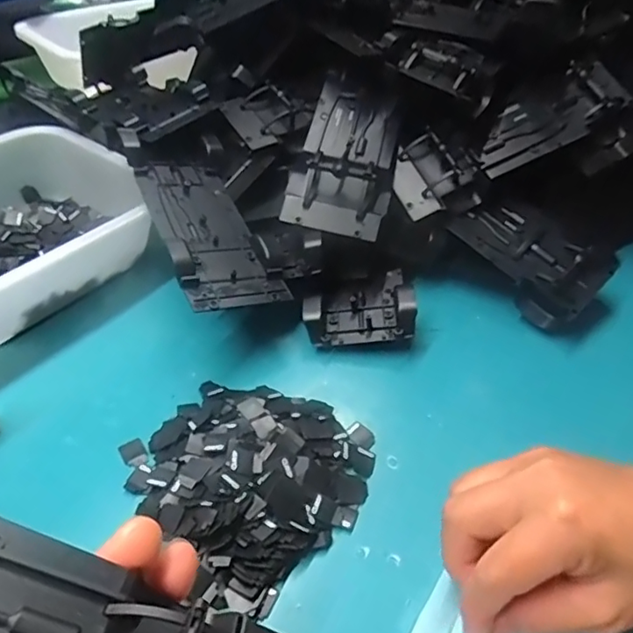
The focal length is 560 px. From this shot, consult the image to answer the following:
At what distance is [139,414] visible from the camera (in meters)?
0.356

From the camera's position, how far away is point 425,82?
408 millimetres

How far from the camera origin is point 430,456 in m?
0.343

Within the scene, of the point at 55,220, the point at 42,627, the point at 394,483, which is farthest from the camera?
the point at 55,220

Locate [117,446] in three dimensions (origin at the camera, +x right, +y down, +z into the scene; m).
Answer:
(-0.121, 0.079, 0.339)

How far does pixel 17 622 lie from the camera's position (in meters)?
0.152

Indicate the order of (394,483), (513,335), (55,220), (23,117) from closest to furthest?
1. (394,483)
2. (513,335)
3. (55,220)
4. (23,117)

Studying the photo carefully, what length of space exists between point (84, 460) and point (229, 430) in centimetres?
8.8

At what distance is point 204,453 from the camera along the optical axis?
1.050 ft

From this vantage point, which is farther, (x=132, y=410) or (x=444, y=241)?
(x=444, y=241)

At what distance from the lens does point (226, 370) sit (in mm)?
387

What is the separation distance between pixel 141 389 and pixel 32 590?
0.720ft

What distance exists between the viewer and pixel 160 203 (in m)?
0.413

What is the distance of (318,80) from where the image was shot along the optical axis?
0.497 metres

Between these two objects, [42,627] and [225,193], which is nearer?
[42,627]

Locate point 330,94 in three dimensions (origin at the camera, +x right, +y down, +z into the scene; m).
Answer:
(0.012, -0.183, 0.460)

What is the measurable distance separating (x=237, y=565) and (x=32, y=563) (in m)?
0.134

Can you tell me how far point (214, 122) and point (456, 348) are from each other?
270mm

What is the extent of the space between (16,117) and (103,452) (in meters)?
0.420

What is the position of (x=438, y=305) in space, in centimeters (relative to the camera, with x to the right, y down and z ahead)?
(9.5, -0.9, 43.5)

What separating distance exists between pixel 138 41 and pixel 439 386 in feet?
1.469

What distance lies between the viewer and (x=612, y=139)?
434 millimetres

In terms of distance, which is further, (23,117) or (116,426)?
(23,117)
